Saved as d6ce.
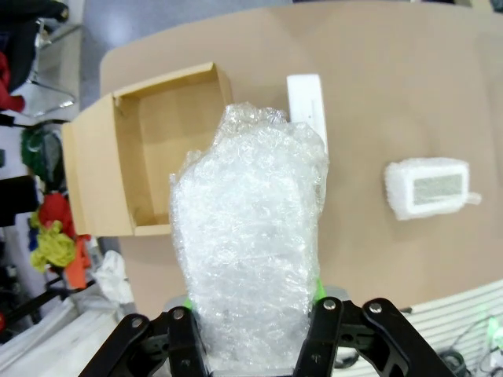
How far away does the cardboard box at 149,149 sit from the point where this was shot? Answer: 50.3 centimetres.
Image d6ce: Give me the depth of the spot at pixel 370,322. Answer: 9.2 centimetres.
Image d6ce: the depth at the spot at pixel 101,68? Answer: 50.7 centimetres.
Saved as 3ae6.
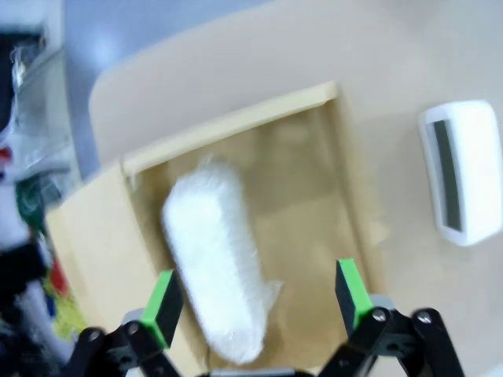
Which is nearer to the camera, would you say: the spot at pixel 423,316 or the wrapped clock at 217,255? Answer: The spot at pixel 423,316.
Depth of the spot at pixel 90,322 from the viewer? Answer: 31.8 centimetres.
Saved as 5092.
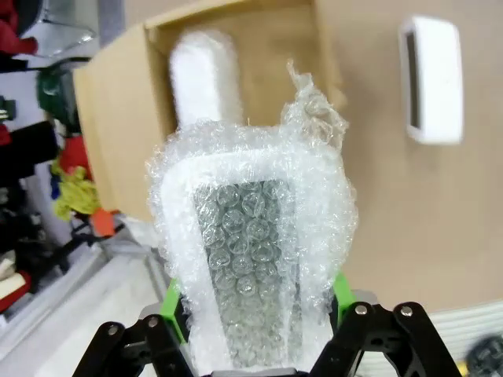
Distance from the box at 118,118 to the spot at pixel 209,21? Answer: 16.8 centimetres.
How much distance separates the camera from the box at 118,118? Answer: 33.2 centimetres.
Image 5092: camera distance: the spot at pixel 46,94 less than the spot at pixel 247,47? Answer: No.
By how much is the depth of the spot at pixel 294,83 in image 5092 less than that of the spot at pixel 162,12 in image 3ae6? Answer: 85.0 centimetres.
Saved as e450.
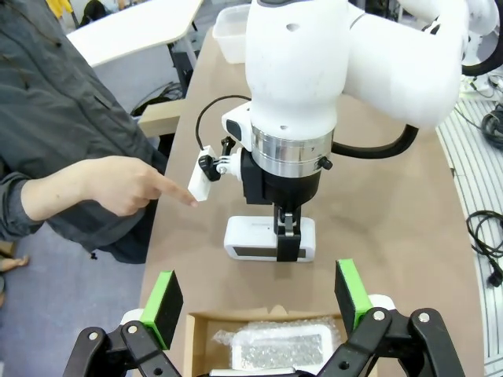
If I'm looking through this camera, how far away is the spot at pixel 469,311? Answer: 35.1 centimetres.
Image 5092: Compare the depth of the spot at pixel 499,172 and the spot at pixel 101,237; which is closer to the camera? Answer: The spot at pixel 499,172.
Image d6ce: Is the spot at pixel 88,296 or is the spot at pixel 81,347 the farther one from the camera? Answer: The spot at pixel 88,296.
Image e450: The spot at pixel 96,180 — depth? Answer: 35.3 centimetres.
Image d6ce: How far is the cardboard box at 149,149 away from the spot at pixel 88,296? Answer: 157.9 centimetres.
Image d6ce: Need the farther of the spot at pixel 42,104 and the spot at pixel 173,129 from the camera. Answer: The spot at pixel 42,104.
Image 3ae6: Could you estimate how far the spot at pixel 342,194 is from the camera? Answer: 28.5 centimetres.
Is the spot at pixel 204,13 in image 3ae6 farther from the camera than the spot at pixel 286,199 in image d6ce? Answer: Yes.
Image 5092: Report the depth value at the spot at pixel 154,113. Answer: 29.2 centimetres.
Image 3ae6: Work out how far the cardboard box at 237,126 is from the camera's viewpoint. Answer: 20.4 centimetres.
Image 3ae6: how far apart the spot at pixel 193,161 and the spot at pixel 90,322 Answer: 26.6 centimetres.
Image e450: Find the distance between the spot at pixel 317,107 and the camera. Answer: 23.0 centimetres.
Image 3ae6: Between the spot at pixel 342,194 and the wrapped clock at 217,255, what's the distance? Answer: 14.2 centimetres.
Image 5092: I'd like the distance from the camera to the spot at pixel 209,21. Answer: 30.2 centimetres.
